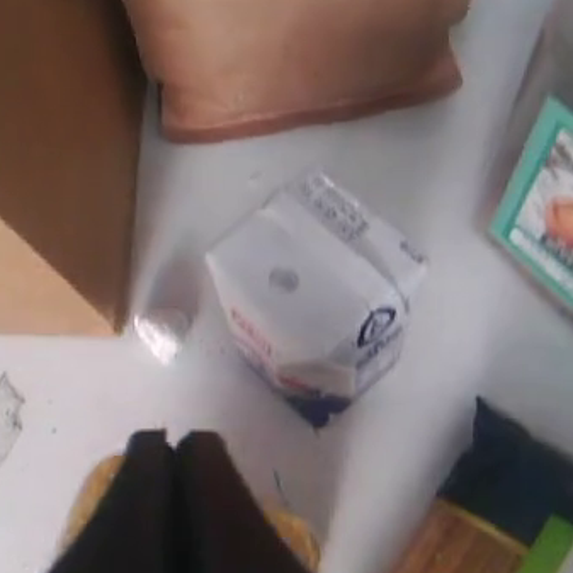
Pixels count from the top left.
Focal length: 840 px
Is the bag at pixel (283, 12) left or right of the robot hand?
For the bag at pixel (283, 12), it's right.
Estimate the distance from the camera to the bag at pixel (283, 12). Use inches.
It's roughly 11 inches from the lens.
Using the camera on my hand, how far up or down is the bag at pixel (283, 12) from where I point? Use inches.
2 inches up in the wrist view.
